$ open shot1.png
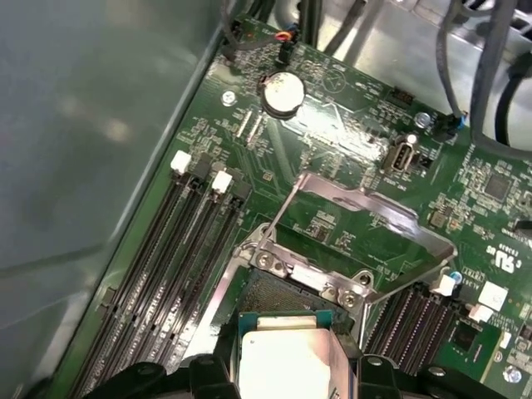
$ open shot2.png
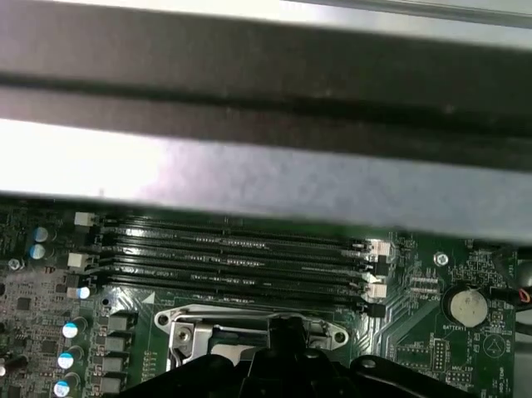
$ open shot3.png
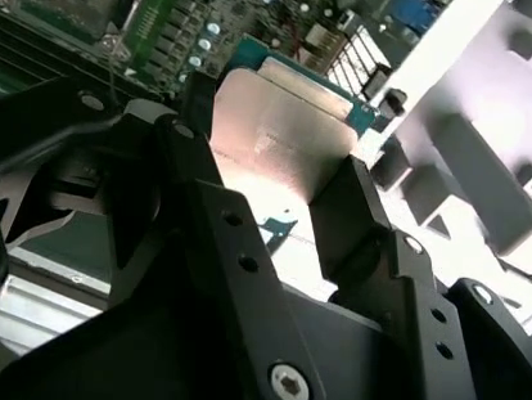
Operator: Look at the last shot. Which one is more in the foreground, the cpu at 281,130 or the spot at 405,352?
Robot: The spot at 405,352
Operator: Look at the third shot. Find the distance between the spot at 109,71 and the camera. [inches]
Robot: About 13.6 inches
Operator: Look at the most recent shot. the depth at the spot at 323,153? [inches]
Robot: About 5.8 inches
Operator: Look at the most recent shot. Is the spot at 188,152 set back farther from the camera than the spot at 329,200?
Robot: No
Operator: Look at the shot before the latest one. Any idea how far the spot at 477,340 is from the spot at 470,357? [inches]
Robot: About 0.4 inches
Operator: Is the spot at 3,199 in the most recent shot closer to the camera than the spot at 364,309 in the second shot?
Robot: Yes
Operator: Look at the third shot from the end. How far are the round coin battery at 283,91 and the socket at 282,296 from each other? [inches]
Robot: About 4.0 inches
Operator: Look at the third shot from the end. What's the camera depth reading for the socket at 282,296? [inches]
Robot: About 6.4 inches
